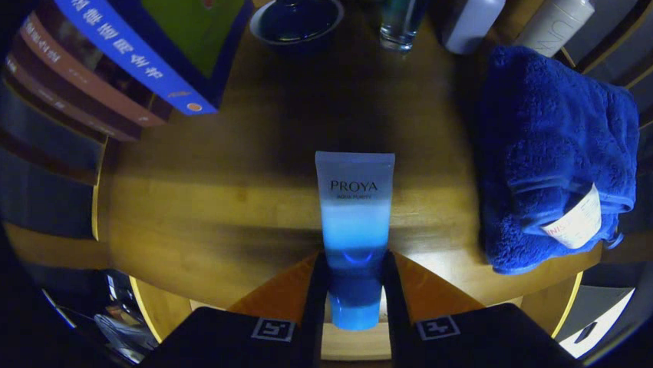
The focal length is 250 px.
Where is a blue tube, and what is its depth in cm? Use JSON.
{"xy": [354, 217], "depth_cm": 11.8}
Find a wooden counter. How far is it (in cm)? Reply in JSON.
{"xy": [229, 197], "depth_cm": 16.8}
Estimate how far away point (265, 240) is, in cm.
16.0
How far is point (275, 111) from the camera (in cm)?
18.7
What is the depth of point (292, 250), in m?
0.158
